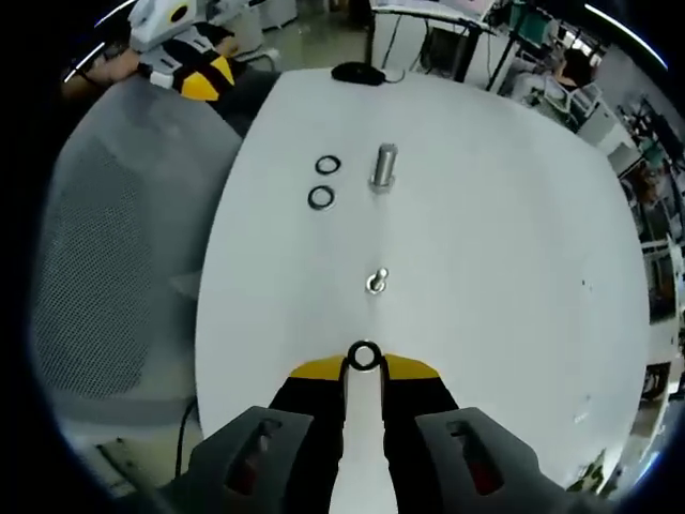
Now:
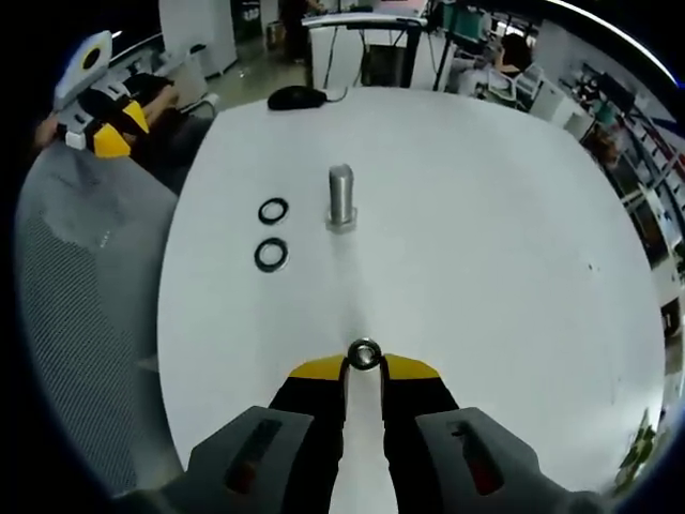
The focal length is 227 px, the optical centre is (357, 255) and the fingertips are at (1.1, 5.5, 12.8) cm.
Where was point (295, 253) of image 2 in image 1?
[341, 201]
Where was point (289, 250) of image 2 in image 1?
[336, 197]
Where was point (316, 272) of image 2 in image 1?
[354, 217]
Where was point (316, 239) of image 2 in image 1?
[359, 194]
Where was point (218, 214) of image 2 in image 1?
[280, 159]
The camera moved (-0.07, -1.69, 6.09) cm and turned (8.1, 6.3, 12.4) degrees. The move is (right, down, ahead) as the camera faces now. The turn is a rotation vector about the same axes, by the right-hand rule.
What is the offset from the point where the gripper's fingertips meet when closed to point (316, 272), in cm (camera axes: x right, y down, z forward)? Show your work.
Match in image 1: (354, 217)
Lens distortion: small
Corrected for the turn = (354, 217) rotated by (-8.1, -6.3, -12.4) degrees = (325, 253)
Parallax in y = 253 - 272 = -19 px
Pixels from centre = 253 - 255 = -2 px
Depth = (focal length * move down - pixels from centre * move ahead) / parallax = (227 * (-1.69) - (-2) * 6.09) / (-19) = (-383.63 - (-12.18)) / (-19) = -371.45 / (-19) = 19.6 cm
Right of the camera = (x - centre x) * depth / focal length = (316 - 357) * 19.6 / 227 = -3.5 cm
Down from the camera = (y - centre y) * depth / focal length = (272 - 255) * 19.6 / 227 = 1.5 cm
Offset = (right, down, depth) - fingertips = (-3.5, 1.5, 19.6) - (1.1, 5.5, 12.8) = (-4.6, -4.0, 6.8) cm
Between the fingers? no
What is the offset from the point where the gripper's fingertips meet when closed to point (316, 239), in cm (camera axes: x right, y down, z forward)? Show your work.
Match in image 1: (359, 194)
Lens distortion: small
Corrected for the turn = (359, 194) rotated by (-8.1, -6.3, -12.4) degrees = (325, 230)
Parallax in x = 325 - 316 = 9 px, too small to triangulate
Depth by eye: about 21.6 cm
Right of the camera = (x - centre x) * depth / focal length = (316 - 357) * 21.6 / 227 = -3.9 cm
Down from the camera = (y - centre y) * depth / focal length = (239 - 255) * 21.6 / 227 = -1.5 cm
Offset = (right, down, depth) - fingertips = (-3.9, -1.5, 21.6) - (1.1, 5.5, 12.8) = (-5.0, -7.0, 8.8) cm
Between the fingers? no
